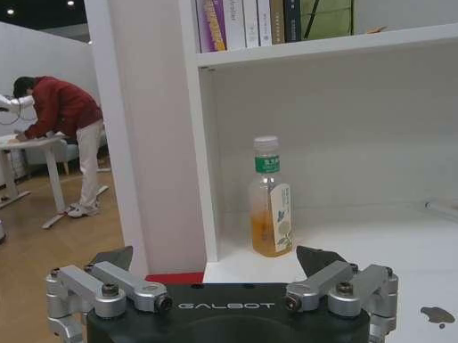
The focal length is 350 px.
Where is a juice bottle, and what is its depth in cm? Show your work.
Position in the image: (270, 193)
Edges: (266, 136), (273, 256)
Size in pixels = sqrt((273 - 266)^2 + (256 - 136)^2) = 120 px
Real size: about 20.5 cm
Depth = focal length * real size / size in pixels = 350 * 20.5 / 120 = 59.8 cm
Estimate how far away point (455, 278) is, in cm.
47.2
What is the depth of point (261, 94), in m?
0.753
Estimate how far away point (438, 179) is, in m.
0.750
